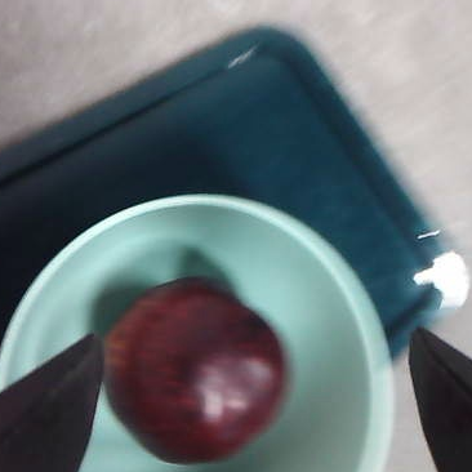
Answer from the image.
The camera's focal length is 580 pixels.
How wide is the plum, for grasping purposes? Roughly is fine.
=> 59 mm
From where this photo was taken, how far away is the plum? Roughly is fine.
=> 177 mm
